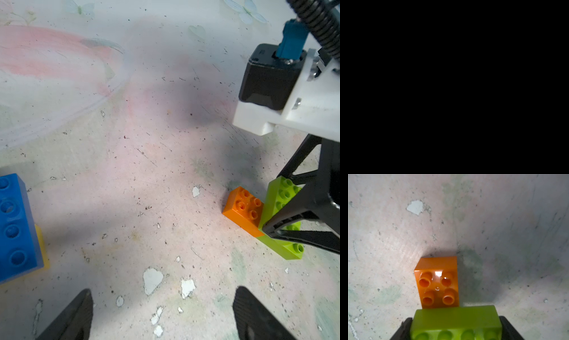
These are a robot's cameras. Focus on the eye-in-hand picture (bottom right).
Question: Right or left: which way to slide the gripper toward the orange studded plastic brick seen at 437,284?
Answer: left

